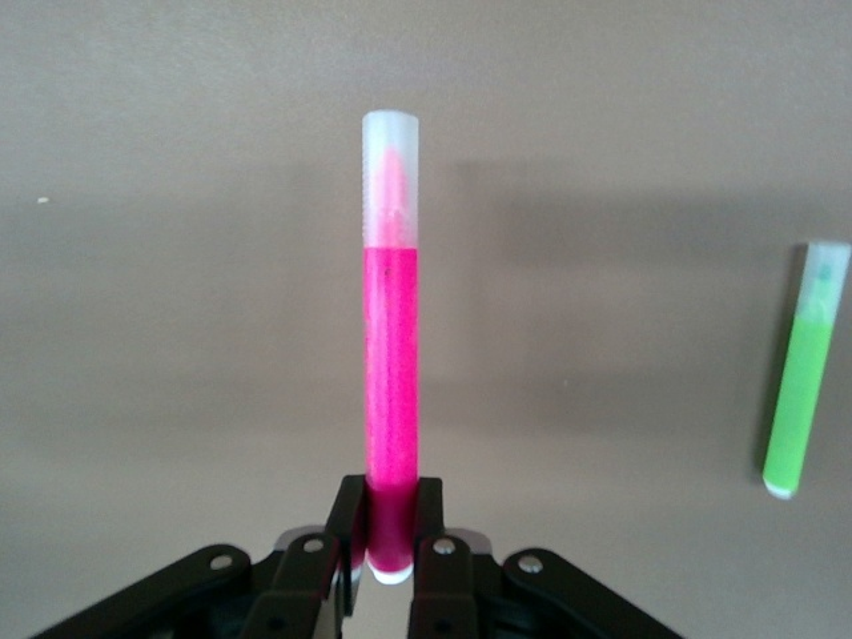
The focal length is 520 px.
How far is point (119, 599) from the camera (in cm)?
9.9
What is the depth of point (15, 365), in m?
0.276
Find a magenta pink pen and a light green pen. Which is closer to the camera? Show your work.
Magenta pink pen: at (389, 361), depth: about 13.9 cm
Light green pen: at (799, 377), depth: about 24.6 cm
Depths: 13.9 < 24.6
Closer to the camera: magenta pink pen
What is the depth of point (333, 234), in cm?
24.2
